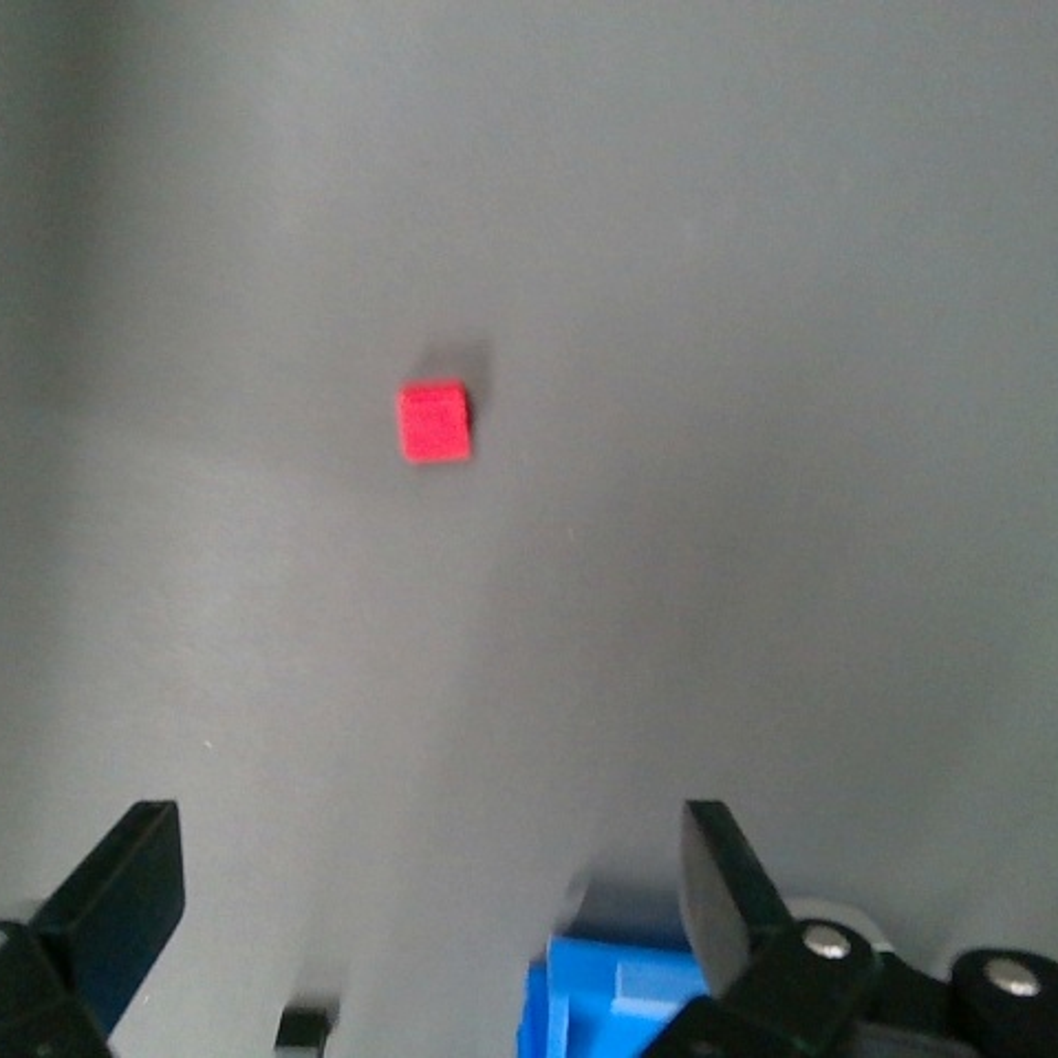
Width of the red cube please. (in millimetres) Digits only.
39
camera to the red cube distance pls
(in millimetres) Digits only.
486
